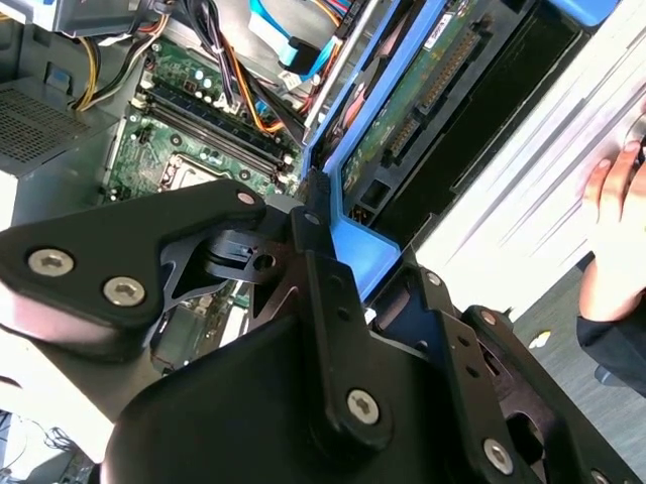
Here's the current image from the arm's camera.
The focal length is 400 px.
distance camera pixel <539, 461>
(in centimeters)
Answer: 8.5
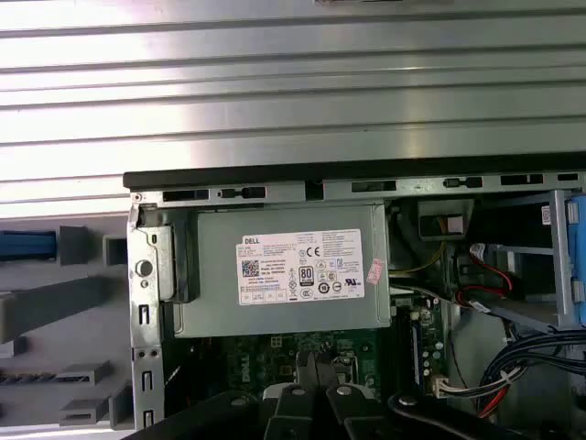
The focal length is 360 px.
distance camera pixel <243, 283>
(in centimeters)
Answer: 22.2
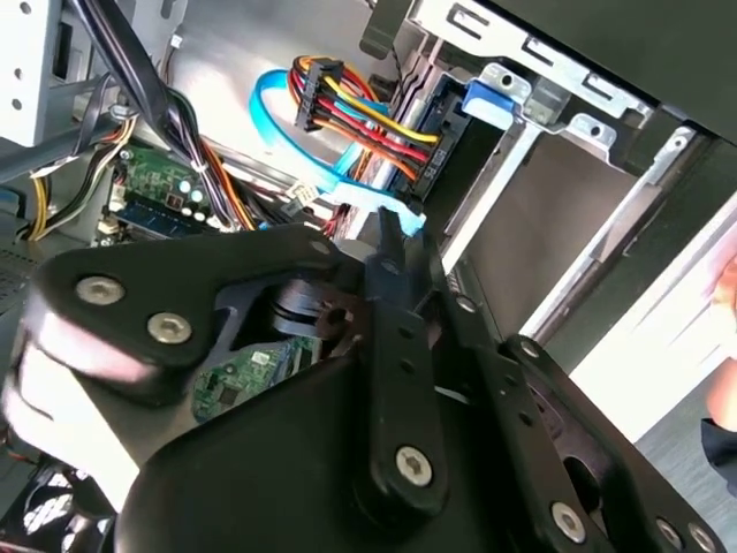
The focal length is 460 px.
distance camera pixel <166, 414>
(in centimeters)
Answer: 6.8
